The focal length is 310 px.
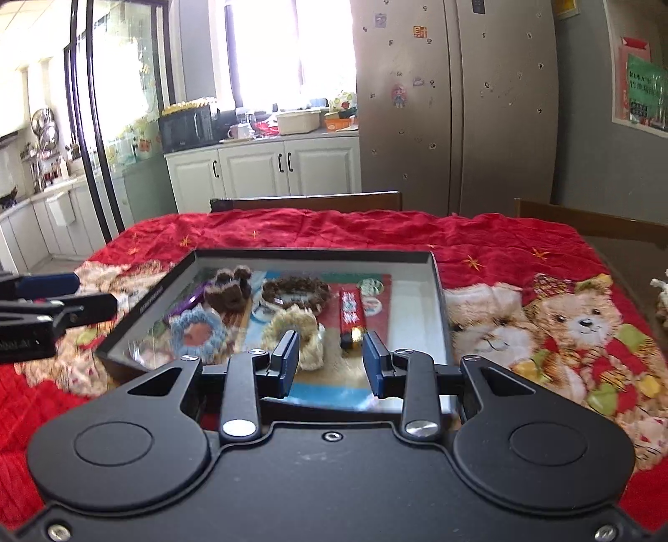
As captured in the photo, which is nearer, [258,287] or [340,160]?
[258,287]

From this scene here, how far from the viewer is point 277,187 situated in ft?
5.98

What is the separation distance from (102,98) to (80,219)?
1.25 metres

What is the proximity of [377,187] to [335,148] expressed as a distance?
456 mm

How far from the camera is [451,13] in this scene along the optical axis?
88.9cm

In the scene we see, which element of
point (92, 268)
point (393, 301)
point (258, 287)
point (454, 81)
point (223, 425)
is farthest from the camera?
point (454, 81)

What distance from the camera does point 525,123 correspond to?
105.1 centimetres

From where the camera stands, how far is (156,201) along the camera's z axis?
202.3 centimetres

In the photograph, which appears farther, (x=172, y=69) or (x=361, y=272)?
(x=172, y=69)

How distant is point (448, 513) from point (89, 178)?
2029mm

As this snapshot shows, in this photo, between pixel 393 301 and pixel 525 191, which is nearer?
pixel 393 301

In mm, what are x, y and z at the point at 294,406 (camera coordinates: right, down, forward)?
(-25, 93, 185)

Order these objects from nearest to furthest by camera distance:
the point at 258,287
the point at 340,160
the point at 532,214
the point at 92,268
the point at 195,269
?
the point at 258,287, the point at 195,269, the point at 92,268, the point at 532,214, the point at 340,160

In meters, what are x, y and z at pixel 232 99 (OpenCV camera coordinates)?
(-0.740, -1.206, 1.989)

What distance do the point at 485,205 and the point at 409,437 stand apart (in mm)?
1418

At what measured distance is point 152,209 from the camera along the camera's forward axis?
2.00 metres

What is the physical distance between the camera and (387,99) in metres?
1.15

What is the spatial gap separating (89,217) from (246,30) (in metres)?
1.97

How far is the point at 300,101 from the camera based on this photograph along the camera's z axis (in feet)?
6.19

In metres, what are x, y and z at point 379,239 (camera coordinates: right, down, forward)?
(0.073, -0.036, 0.475)

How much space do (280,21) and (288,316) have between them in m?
2.27

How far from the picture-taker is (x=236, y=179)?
6.049 ft

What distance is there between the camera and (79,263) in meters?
2.30
